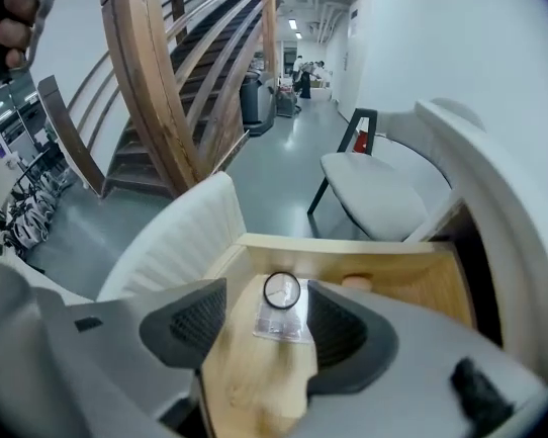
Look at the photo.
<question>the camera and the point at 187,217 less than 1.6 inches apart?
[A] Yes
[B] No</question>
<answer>[B] No</answer>
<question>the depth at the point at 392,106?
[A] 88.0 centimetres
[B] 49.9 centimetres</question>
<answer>[A] 88.0 centimetres</answer>
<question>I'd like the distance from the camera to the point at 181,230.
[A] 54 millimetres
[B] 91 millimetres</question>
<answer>[B] 91 millimetres</answer>
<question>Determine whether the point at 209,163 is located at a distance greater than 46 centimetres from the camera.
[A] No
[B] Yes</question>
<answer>[B] Yes</answer>
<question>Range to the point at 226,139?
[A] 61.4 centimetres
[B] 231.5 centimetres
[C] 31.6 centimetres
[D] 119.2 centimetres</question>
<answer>[D] 119.2 centimetres</answer>
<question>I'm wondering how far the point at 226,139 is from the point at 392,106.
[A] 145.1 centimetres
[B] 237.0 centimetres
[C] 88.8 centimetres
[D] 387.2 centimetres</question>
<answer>[A] 145.1 centimetres</answer>
